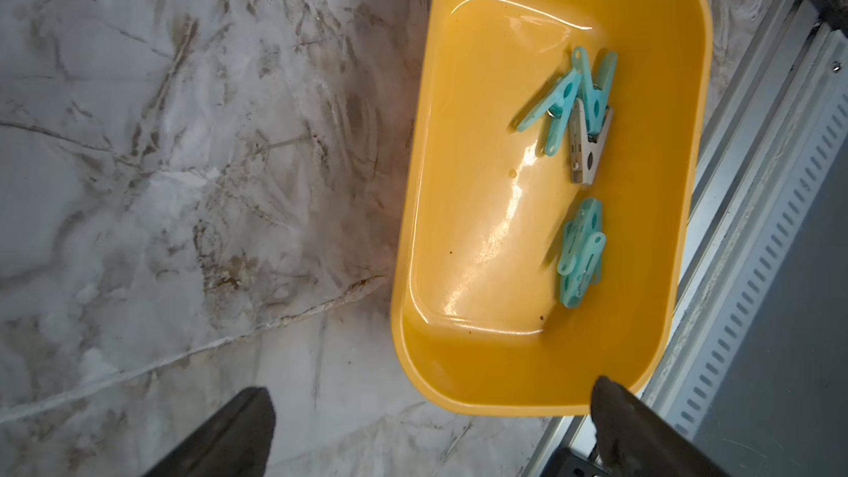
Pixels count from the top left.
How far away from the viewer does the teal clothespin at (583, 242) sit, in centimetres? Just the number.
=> 24.0
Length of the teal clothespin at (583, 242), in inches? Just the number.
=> 2.9
